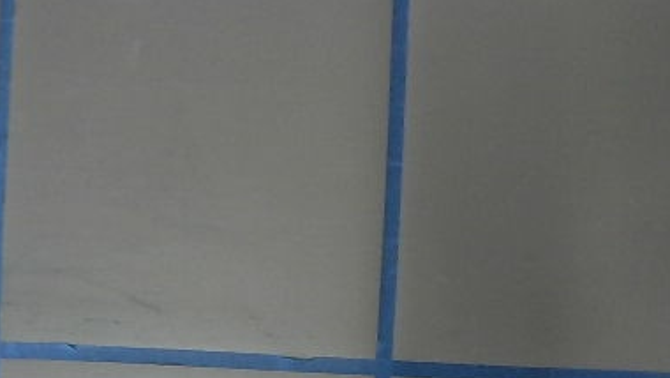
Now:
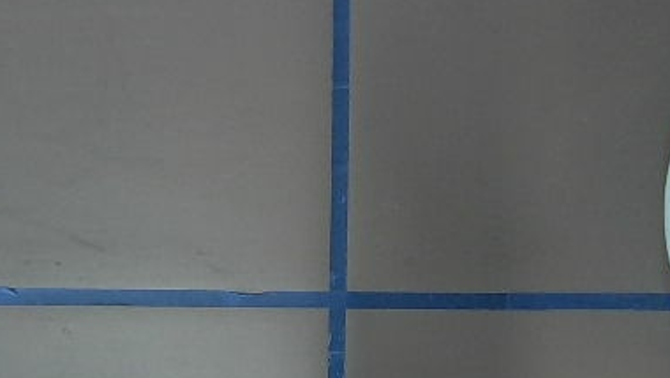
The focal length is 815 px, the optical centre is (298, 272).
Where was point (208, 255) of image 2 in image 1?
[261, 319]
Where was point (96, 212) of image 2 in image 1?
[155, 275]
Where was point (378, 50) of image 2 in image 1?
[431, 130]
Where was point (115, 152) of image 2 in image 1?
[177, 218]
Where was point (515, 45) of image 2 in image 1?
[564, 128]
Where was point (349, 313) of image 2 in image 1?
out of view
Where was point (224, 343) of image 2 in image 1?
out of view
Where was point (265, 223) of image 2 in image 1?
[316, 291]
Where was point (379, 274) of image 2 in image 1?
[426, 345]
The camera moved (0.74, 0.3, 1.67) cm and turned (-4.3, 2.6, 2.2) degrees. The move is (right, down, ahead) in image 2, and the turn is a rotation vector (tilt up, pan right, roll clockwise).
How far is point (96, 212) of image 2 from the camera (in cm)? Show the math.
In image 1: (155, 275)
Lens distortion: small
Corrected for the turn = (155, 275) rotated by (4.3, -2.6, -2.2) degrees = (115, 220)
Disparity in x = 115 - 96 = 19 px
Pixels from centre = 115 - 298 = -183 px
Depth = (focal length · move right - pixels from centre · move ahead) / disparity = (815 · 0.74 - (-183) · 1.67) / 19 = (603.1 - (-305.61)) / 19 = 908.71 / 19 = 47.8 cm
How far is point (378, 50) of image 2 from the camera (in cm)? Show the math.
In image 1: (431, 130)
Lens distortion: small
Corrected for the turn = (431, 130) rotated by (4.3, -2.6, -2.2) degrees = (388, 63)
Disparity in y = 63 - 50 = 13 px
Pixels from centre = 63 - 272 = -209 px
Depth = (focal length · move down - pixels from centre · move ahead) / disparity = (815 · 0.3 - (-209) · 1.67) / 13 = (244.5 - (-349.03)) / 13 = 593.53 / 13 = 45.7 cm
